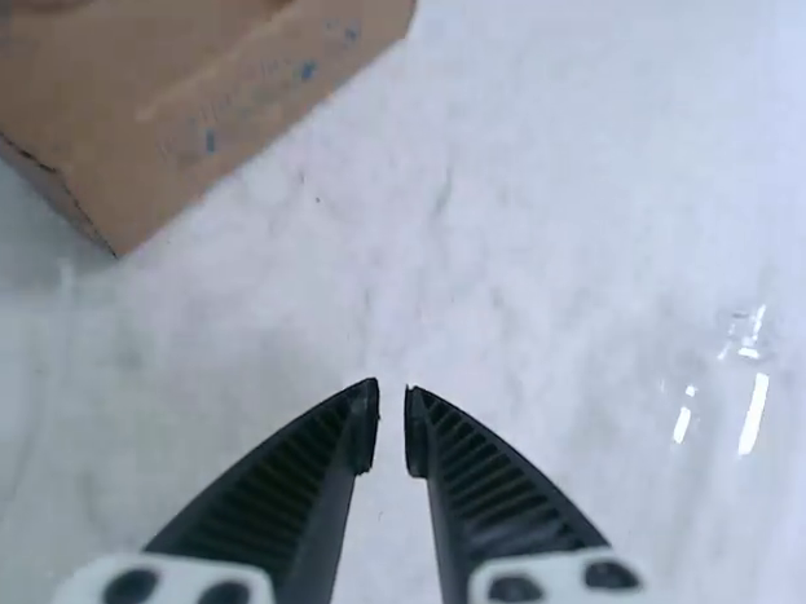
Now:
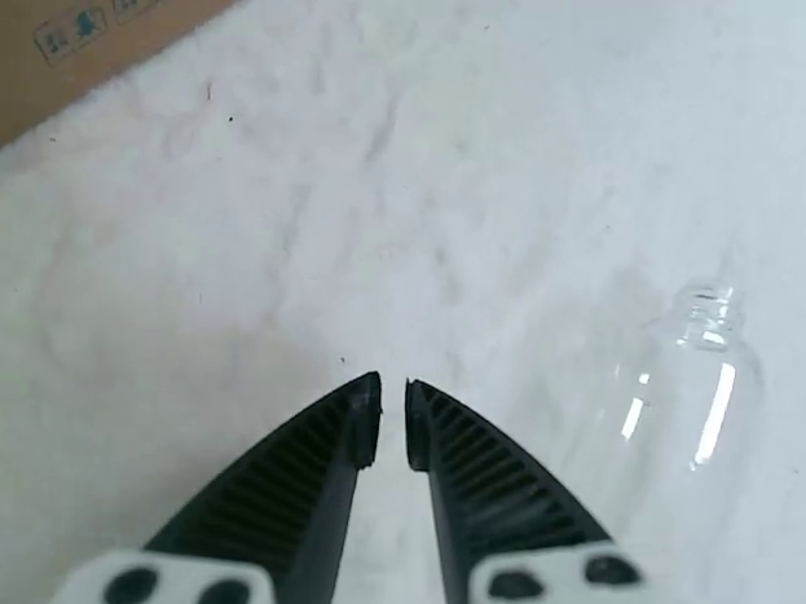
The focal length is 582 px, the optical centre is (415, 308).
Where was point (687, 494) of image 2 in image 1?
[736, 494]
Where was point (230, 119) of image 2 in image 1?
[317, 199]
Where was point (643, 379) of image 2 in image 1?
[690, 391]
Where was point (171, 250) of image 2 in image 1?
[280, 309]
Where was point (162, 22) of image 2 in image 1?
[261, 127]
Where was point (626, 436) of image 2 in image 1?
[678, 441]
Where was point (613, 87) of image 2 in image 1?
[640, 134]
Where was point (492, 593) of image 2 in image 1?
on the gripper
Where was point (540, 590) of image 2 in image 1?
on the gripper
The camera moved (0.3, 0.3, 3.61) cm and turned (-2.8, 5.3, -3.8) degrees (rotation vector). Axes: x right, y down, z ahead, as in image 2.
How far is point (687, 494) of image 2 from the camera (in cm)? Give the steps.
Match in image 1: (736, 494)
Lens distortion: small
With the camera's turn undone = (736, 494) rotated by (2.8, -5.3, 3.8) degrees = (654, 474)
Shift in x = 654 - 687 = -33 px
Pixels from centre = 654 - 415 = 239 px
Depth = (focal length × move right - pixels from centre × move ahead) / shift = (582 × 0.3 - 239 × 3.61) / (-33) = (174.6 - 862.79) / (-33) = -688.19 / (-33) = 20.9 cm
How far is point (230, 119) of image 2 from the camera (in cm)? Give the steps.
Match in image 1: (317, 199)
Lens distortion: small
With the camera's turn undone = (317, 199) rotated by (2.8, -5.3, 3.8) degrees = (268, 158)
Shift in y = 158 - 119 = 39 px
Pixels from centre = 158 - 308 = -150 px
Depth = (focal length × move down - pixels from centre × move ahead) / shift = (582 × 0.3 - (-150) × 3.61) / 39 = (174.6 - (-541.5)) / 39 = 716.1 / 39 = 18.4 cm
